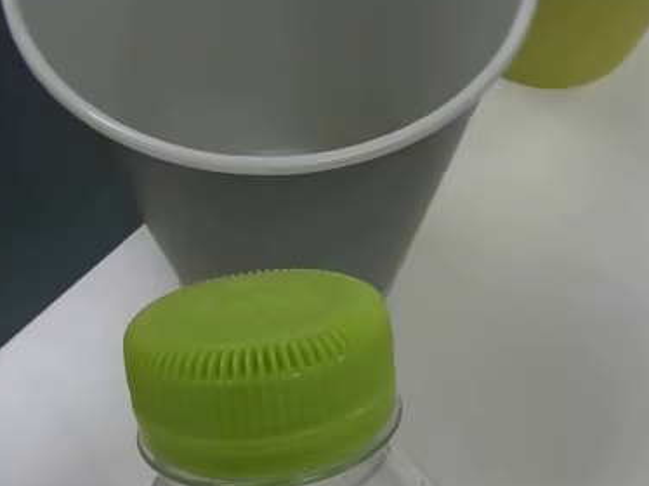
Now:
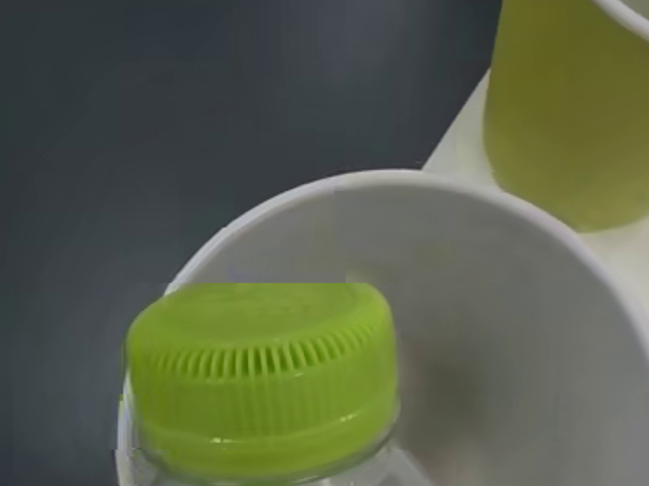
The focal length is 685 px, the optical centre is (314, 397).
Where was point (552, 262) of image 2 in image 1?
out of view
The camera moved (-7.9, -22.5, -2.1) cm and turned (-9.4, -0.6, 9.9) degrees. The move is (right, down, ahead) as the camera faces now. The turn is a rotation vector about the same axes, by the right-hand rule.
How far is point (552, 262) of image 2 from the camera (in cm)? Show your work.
Same point in image 1: out of view, so can't triangulate
Estimated depth ≈ 27.4 cm
